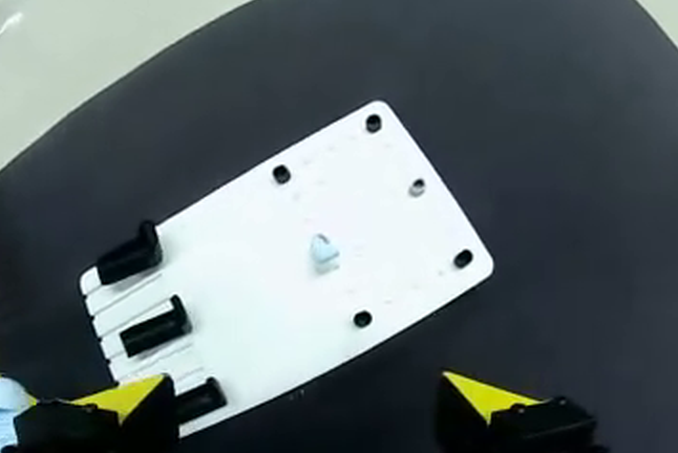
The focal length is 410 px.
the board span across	0.16m.
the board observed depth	0.29m.
